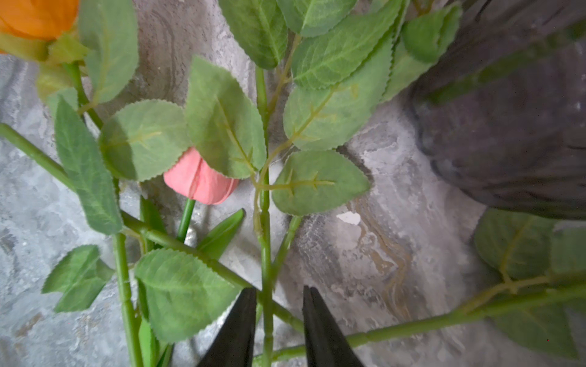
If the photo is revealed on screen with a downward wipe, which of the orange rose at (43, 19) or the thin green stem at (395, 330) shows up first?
the orange rose

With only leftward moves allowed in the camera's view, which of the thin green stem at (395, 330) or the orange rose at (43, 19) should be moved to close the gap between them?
the thin green stem

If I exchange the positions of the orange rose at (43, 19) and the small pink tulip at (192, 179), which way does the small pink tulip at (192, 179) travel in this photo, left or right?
left

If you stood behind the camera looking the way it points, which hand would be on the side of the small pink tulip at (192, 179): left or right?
left

